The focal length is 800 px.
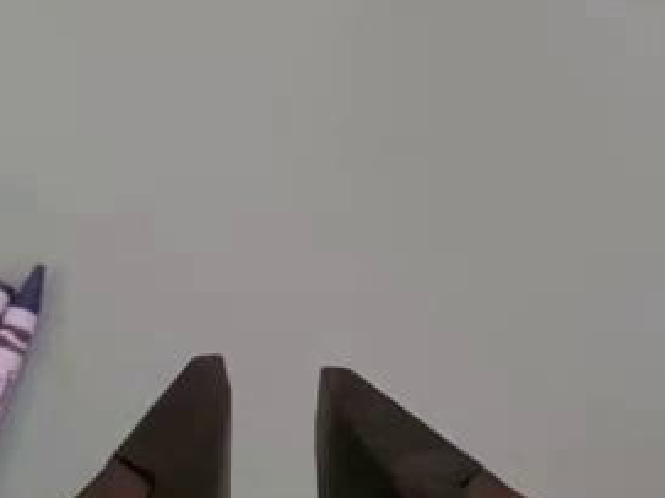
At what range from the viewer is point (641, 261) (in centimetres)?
26.1

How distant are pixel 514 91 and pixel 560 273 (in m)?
0.064

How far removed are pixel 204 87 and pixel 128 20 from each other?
33 millimetres

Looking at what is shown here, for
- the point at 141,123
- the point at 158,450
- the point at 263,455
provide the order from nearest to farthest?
the point at 158,450, the point at 263,455, the point at 141,123

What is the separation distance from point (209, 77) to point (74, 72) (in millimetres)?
41

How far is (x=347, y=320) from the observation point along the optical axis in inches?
8.86

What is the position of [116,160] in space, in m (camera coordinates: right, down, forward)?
(-0.062, -0.026, 0.225)

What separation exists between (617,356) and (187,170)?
0.135 meters

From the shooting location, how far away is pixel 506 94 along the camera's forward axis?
0.273 m

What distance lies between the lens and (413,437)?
0.083 m

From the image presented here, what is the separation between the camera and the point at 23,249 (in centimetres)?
20.6

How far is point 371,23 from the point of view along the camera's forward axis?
27.0cm

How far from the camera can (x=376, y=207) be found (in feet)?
0.796

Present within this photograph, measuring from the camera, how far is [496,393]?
0.229 meters

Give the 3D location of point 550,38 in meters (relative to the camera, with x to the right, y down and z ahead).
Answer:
(0.072, -0.072, 0.288)

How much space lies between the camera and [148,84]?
23.8cm

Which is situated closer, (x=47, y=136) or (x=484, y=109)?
(x=47, y=136)

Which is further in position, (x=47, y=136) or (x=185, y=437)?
(x=47, y=136)

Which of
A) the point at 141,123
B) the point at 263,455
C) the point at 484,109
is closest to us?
the point at 263,455

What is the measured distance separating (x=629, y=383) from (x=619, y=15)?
5.28 inches

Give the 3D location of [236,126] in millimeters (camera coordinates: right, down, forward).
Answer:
(-29, -37, 240)

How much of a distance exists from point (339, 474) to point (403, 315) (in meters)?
0.144
